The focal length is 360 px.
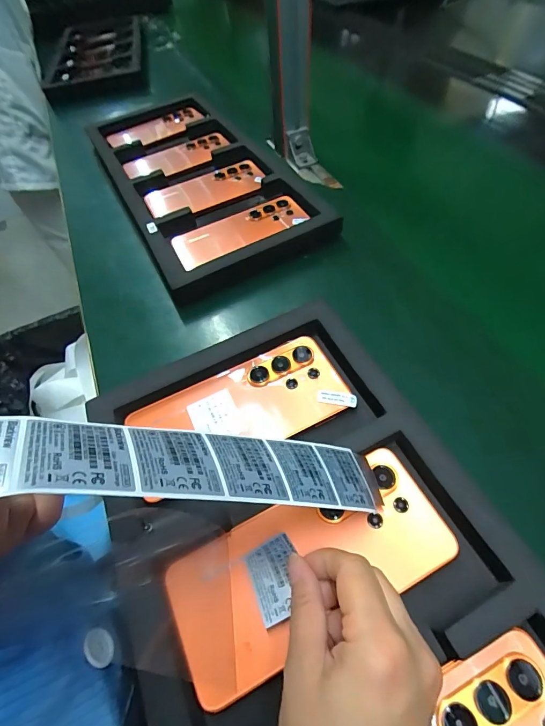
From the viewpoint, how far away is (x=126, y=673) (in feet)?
0.69

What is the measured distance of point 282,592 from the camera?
0.678 ft

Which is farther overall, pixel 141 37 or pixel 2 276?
pixel 2 276

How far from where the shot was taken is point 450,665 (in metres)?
0.19

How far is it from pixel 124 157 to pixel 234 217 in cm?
25.0

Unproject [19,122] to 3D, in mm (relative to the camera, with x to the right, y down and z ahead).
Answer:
(-567, -538, 811)

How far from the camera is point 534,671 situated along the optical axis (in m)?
0.18

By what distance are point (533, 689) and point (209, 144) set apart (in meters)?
0.69

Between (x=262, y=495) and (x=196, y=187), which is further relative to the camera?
(x=196, y=187)

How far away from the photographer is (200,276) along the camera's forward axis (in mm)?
404

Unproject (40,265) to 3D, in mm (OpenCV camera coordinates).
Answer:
(-1125, -472, 1756)

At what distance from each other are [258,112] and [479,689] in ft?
3.46

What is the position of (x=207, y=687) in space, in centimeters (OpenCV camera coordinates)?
(-3.5, 17.5, 19.5)

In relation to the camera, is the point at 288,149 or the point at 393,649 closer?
the point at 393,649

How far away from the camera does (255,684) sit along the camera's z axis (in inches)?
7.66

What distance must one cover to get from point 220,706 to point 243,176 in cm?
56.4

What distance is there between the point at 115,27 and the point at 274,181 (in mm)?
863

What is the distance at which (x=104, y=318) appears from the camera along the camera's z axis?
1.401 ft

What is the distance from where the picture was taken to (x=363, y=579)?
0.17 m

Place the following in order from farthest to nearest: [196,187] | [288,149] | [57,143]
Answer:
1. [57,143]
2. [288,149]
3. [196,187]

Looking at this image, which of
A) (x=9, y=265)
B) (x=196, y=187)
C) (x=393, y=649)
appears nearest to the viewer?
(x=393, y=649)

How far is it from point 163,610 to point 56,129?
1046mm

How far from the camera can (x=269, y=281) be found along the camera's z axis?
0.45 m
